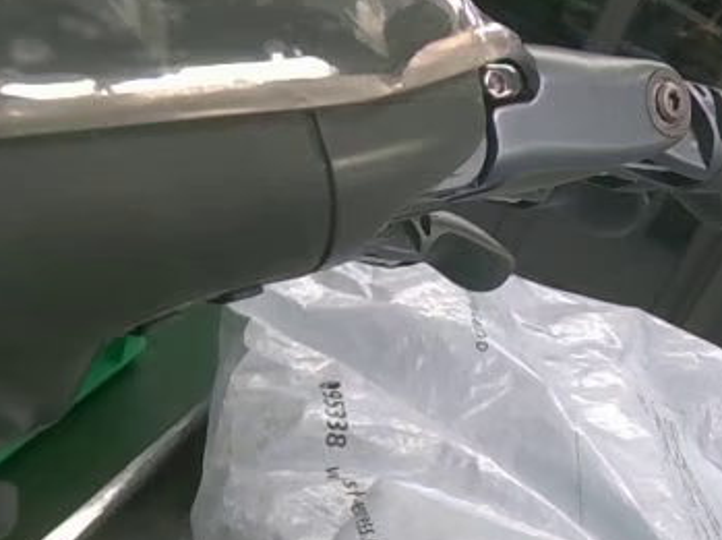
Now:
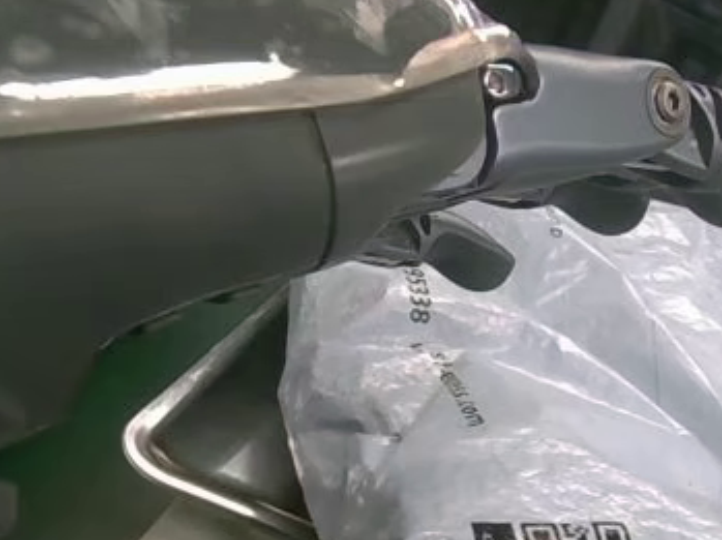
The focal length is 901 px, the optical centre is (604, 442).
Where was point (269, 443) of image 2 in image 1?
out of view
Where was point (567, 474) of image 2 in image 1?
out of view
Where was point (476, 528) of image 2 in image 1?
out of view
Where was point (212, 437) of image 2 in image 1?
out of view
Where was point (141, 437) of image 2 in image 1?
out of view
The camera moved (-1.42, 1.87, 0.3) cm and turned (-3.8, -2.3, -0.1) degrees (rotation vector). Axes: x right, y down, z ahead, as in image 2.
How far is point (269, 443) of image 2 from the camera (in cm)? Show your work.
Match in image 1: out of view, so can't triangulate
Depth by eye: about 28.0 cm
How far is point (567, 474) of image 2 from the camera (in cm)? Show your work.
Match in image 1: out of view, so can't triangulate
Depth by eye: about 19.2 cm
